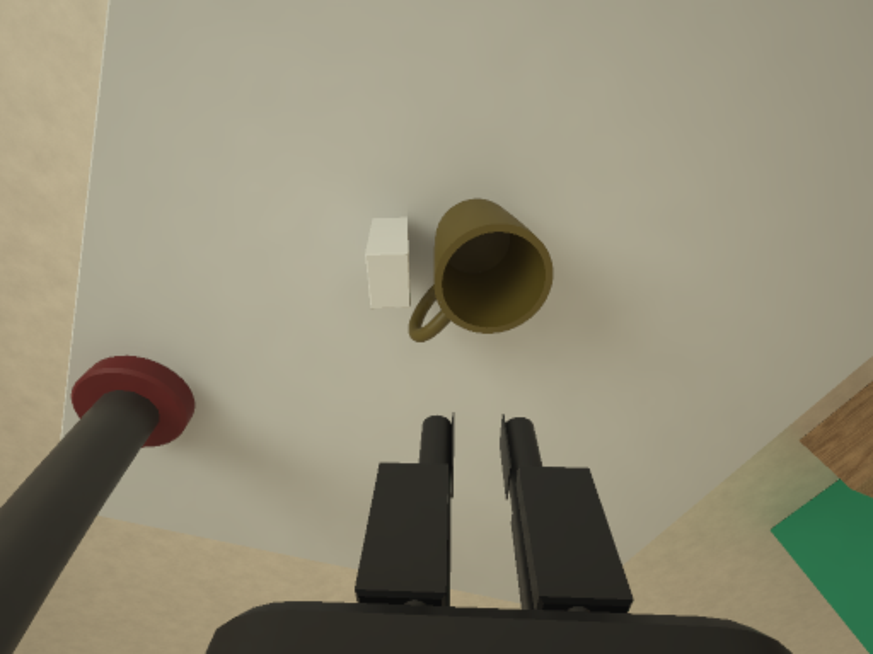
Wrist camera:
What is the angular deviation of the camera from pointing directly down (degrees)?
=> 31
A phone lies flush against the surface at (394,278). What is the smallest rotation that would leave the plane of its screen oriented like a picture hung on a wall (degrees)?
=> 90
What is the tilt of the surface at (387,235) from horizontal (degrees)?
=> 90
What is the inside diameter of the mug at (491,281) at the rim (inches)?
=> 2.5
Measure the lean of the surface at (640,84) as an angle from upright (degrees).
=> 90
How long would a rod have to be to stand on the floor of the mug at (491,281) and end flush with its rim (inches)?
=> 2.9
